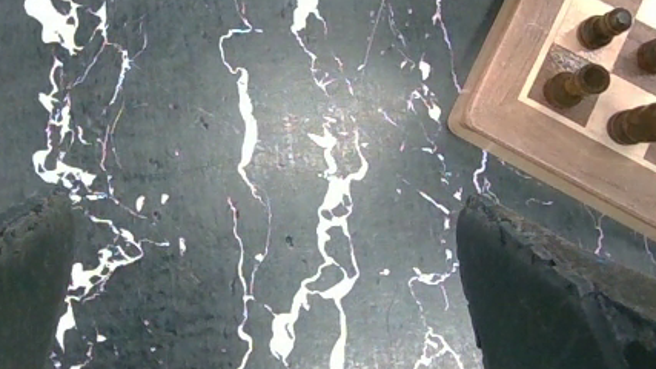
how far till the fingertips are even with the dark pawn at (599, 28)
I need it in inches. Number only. 5.7
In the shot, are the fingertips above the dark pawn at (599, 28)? no
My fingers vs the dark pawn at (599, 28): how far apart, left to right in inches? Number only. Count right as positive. 5.9
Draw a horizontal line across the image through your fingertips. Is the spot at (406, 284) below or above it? below
